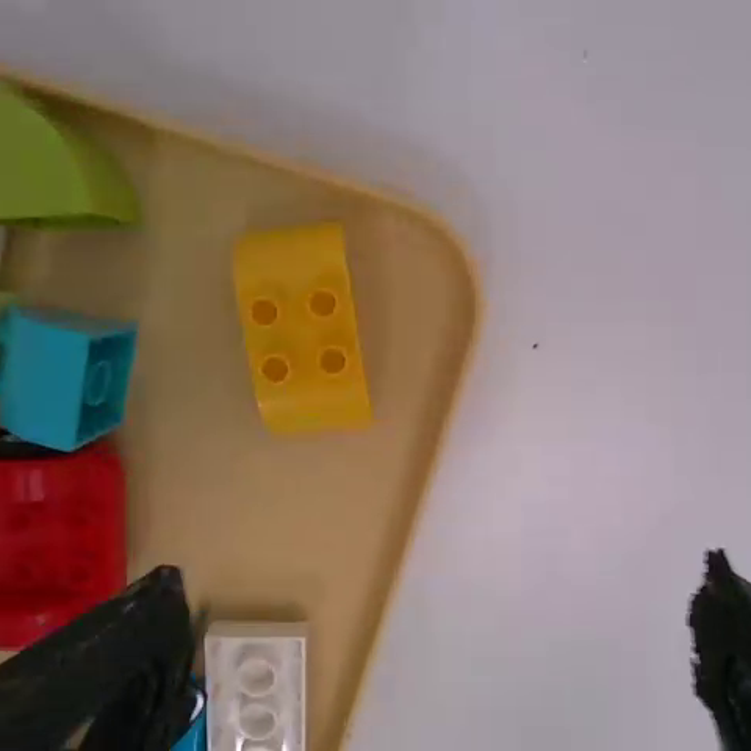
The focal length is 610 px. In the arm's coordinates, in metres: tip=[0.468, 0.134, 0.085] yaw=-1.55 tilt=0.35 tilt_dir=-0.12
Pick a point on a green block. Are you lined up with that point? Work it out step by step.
Green block: pixel (25, 168)
Spot straight below the gripper: (419, 451)
Gap right in the picture ≈ -0.098 m
Gap up in the picture ≈ 0.081 m
Picture right, in the arm's axes = (cos(yaw), sin(yaw)) = (cos(-1.55), sin(-1.55)) = (0.021, -1.000)
Picture up, in the arm's axes = (-sin(yaw), cos(yaw)) = (1.000, 0.021)
Move = gap right × picture right + gap up × picture up = -0.098 × (0.021, -1.000) + 0.081 × (1.000, 0.021) = (0.079, 0.100) m
New position = tip + move = (0.468, 0.134) + (0.079, 0.100) = (0.547, 0.234) m
Distance to move = √(0.079² + 0.100²) = 0.127 m
Lined up (within 0.02 m)? 0.127 ≥ 0.02, so no
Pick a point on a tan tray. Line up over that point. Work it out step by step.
Tan tray: pixel (283, 528)
Spot straight below the gripper: (419, 451)
Gap right in the picture ≈ -0.046 m
Gap up in the picture ≈ -0.026 m
Picture right, in the arm's axes = (cos(yaw), sin(yaw)) = (cos(-1.55), sin(-1.55)) = (0.021, -1.000)
Picture up, in the arm's axes = (-sin(yaw), cos(yaw)) = (1.000, 0.021)
Move = gap right × picture right + gap up × picture up = -0.046 × (0.021, -1.000) + (-0.026) × (1.000, 0.021) = (-0.027, 0.045) m
New position = tip + move = (0.468, 0.134) + (-0.027, 0.045) = (0.441, 0.179) m
Distance to move = √((-0.027)² + 0.045²) = 0.052 m
Lined up to begin with (within 0.02 m)? 0.052 ≥ 0.02, so no
